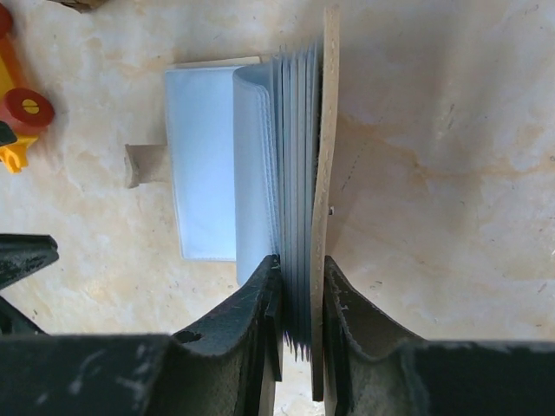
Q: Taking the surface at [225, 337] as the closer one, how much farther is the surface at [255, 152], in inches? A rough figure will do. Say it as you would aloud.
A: three inches
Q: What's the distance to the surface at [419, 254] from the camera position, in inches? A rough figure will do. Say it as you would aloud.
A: six inches
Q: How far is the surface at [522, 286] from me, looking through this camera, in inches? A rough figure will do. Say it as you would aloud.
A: five inches
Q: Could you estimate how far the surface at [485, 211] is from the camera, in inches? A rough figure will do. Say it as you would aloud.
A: five inches
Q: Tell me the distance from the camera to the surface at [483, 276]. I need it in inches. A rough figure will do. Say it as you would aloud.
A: six inches
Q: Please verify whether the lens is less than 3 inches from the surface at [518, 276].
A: no
